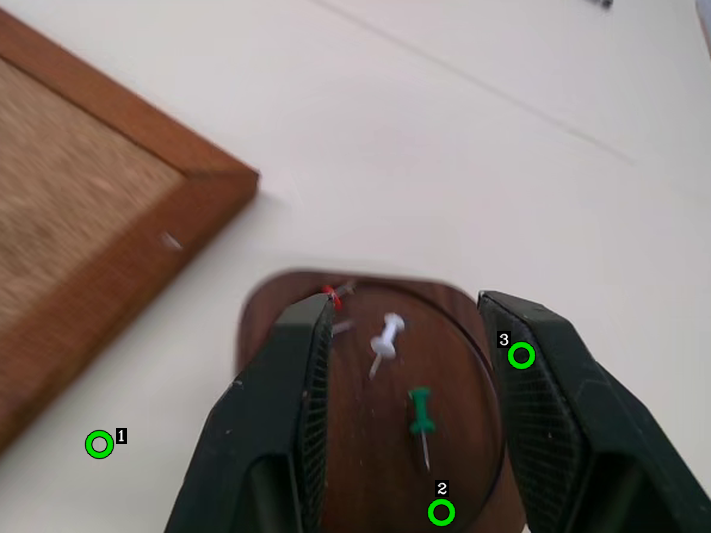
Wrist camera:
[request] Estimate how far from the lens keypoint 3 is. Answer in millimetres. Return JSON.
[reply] {"result_mm": 76}
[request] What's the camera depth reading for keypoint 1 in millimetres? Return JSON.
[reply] {"result_mm": 120}
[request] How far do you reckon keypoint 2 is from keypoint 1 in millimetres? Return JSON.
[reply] {"result_mm": 96}
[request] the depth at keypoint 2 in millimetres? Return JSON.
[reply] {"result_mm": 136}
